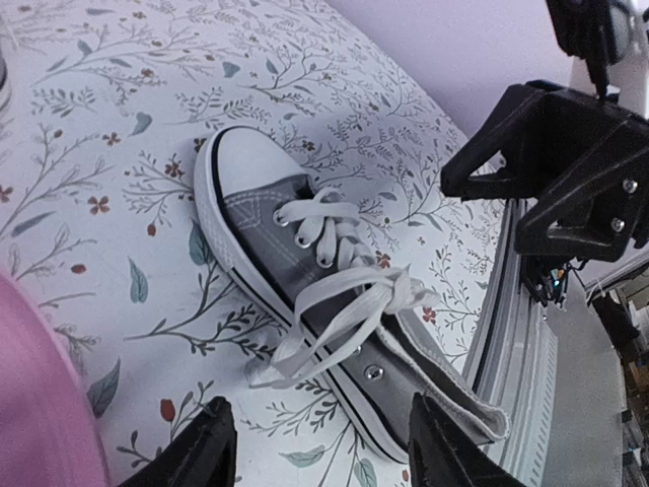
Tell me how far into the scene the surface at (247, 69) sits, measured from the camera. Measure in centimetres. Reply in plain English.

The surface at (247, 69) has a depth from the camera of 32.4 centimetres.

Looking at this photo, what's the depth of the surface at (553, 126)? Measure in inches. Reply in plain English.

The range from the camera to the surface at (553, 126) is 5.9 inches.

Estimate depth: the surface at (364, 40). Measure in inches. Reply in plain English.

The surface at (364, 40) sits 23.9 inches from the camera.

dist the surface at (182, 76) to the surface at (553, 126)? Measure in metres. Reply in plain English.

The surface at (553, 126) lies at a distance from the surface at (182, 76) of about 0.284 metres.

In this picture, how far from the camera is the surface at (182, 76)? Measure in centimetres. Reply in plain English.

The surface at (182, 76) has a depth from the camera of 26.5 centimetres.

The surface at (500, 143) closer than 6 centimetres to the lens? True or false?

False.

